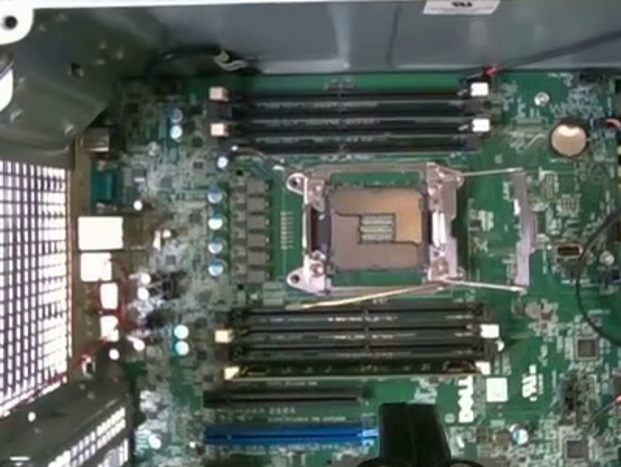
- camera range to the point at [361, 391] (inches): 14
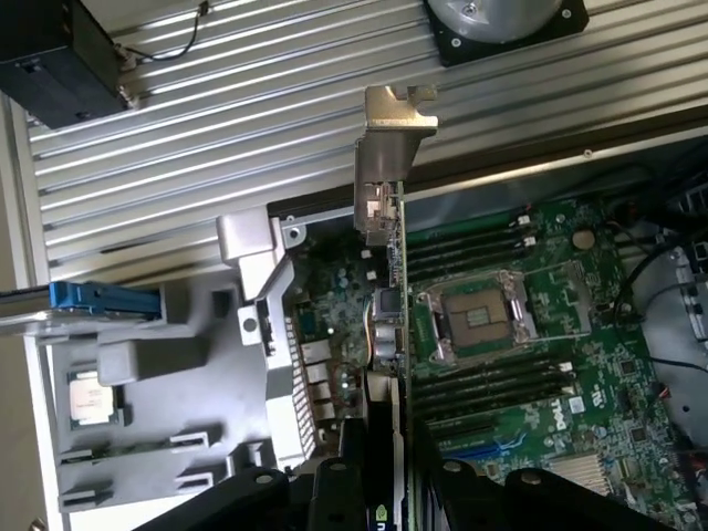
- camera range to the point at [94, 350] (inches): 17
